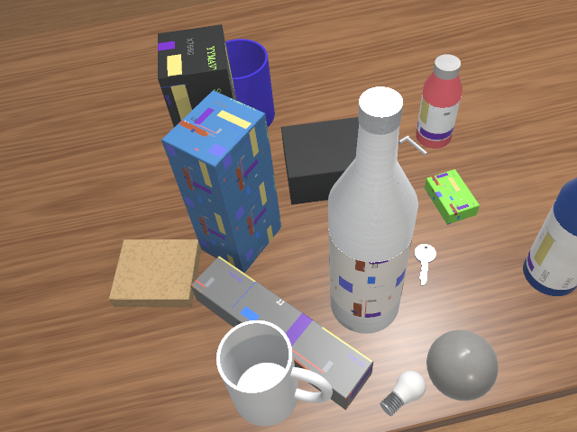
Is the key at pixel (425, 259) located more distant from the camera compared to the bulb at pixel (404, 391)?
Yes.
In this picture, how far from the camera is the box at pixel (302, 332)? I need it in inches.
22.9 in.
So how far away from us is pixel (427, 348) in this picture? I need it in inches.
23.6 in.
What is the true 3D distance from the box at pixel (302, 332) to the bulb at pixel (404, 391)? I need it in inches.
4.5 in.
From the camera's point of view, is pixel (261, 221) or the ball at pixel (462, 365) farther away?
Pixel (261, 221).
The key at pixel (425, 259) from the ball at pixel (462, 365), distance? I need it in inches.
6.4 in.
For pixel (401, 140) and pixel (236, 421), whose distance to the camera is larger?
Pixel (401, 140).
